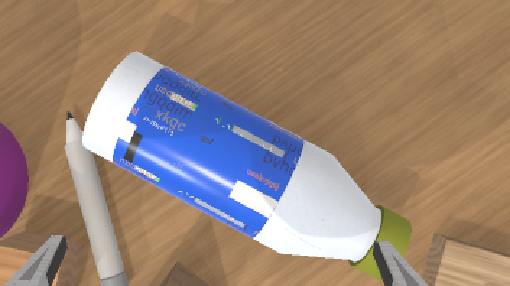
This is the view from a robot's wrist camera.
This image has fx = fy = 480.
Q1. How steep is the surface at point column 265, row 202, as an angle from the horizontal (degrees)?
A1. about 16°

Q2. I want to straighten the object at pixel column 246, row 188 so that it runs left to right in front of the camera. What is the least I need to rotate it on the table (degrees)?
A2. about 28°

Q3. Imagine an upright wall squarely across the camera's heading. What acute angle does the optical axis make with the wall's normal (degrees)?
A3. about 88°

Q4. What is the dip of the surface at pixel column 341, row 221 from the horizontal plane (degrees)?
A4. about 23°

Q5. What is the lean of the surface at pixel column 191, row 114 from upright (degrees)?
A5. about 64°

